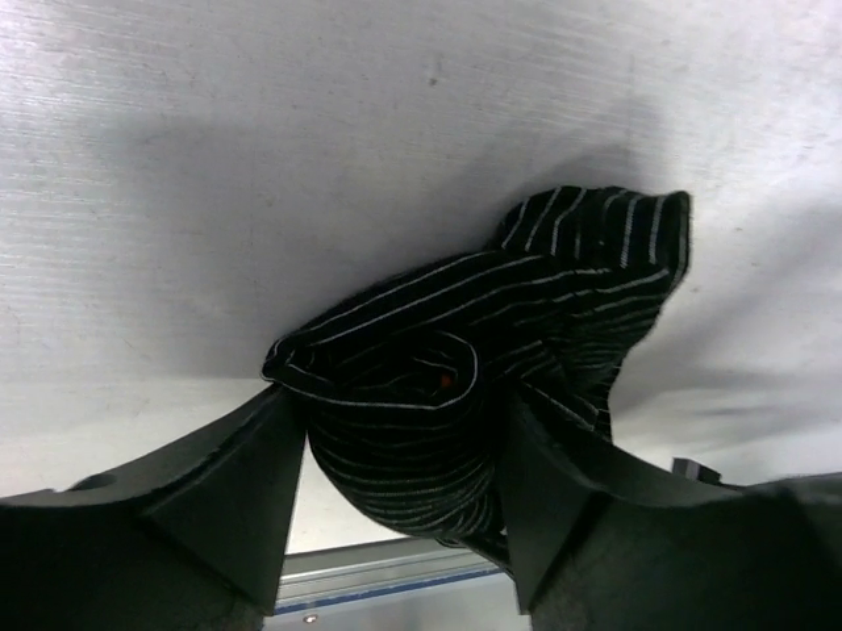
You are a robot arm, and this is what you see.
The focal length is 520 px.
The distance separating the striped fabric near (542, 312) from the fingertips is 0.05 metres.
